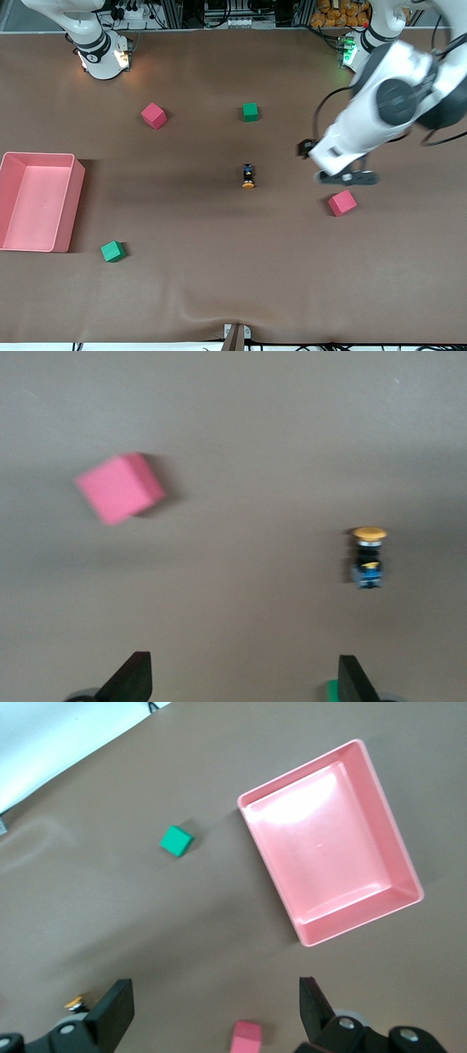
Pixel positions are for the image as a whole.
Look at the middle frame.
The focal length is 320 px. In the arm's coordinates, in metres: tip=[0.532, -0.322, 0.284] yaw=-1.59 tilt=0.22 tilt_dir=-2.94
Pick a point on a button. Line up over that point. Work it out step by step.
Button: pixel (369, 557)
Going straight down, the gripper lands at: (247, 535)
Gap right in the image ≈ 0.163 m
Gap up in the image ≈ -0.029 m
Image right, in the arm's axes = (cos(yaw), sin(yaw)) = (cos(-1.59), sin(-1.59)) = (-0.019, -1.000)
Image up, in the arm's axes = (-sin(yaw), cos(yaw)) = (1.000, -0.019)
Move = gap right × image right + gap up × image up = 0.163 × (-0.019, -1.000) + (-0.029) × (1.000, -0.019) = (-0.032, -0.162) m
New position = tip + move = (0.532, -0.322) + (-0.032, -0.162) = (0.500, -0.484) m
Distance to move = √((-0.032)² + (-0.162)²) = 0.165 m
Already lined up (within 0.02 m)? 0.165 ≥ 0.02, so no
